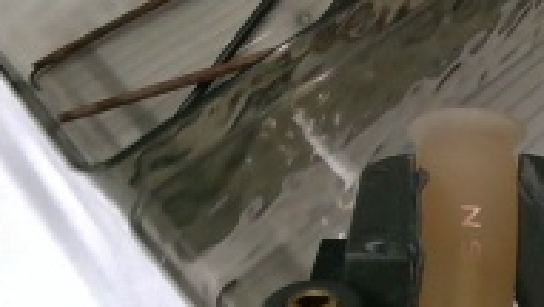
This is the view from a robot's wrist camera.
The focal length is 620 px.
distance camera to point 46,78: 35.3 centimetres
the tan handle near 459,288 z distance from camera: 7.7 centimetres
line length point 27,7 to the tan handle near 459,288: 30.4 centimetres
measured depth of point 223,1: 35.5 centimetres
point 200,169–point 46,78 distance: 16.3 centimetres
point 249,197 / point 223,183 distance: 1.5 centimetres
